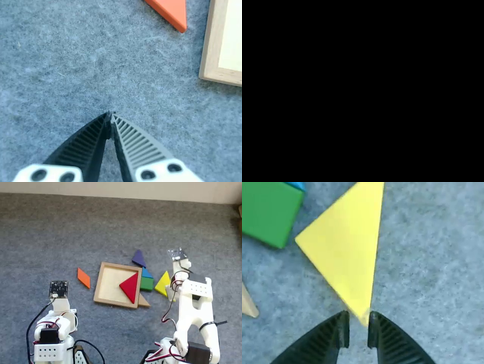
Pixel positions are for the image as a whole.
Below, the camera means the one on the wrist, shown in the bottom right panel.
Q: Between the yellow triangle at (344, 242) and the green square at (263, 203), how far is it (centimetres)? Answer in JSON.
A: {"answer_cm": 5.0}
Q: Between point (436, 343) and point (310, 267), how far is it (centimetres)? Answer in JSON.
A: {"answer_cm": 10.4}
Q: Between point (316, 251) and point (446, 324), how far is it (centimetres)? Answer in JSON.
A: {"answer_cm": 10.3}
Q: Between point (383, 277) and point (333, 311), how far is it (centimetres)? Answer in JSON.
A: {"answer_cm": 4.1}
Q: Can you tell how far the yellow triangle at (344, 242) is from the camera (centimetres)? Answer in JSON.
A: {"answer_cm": 13.4}
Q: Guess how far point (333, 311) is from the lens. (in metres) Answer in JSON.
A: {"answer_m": 0.155}
